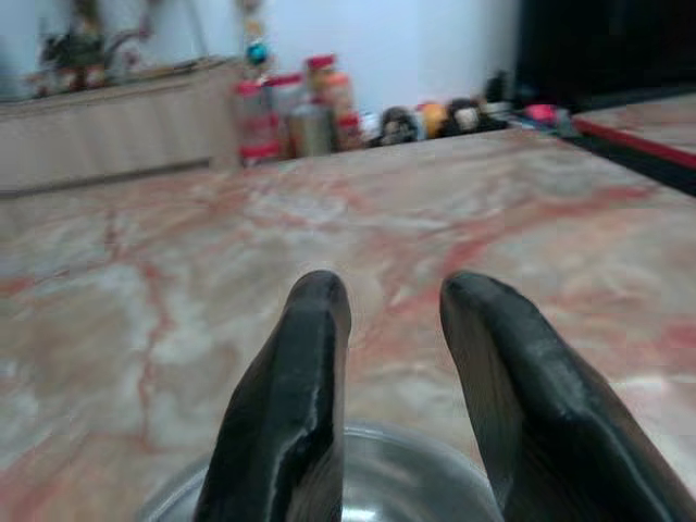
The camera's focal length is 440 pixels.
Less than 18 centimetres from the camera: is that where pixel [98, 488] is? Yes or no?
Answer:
no
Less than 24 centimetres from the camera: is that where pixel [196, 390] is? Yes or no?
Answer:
no
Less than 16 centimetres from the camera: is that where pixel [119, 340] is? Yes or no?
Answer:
no
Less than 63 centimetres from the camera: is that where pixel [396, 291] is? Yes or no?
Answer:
yes
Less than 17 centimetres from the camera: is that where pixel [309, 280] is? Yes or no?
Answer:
yes
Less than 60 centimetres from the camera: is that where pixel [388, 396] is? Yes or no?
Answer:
yes
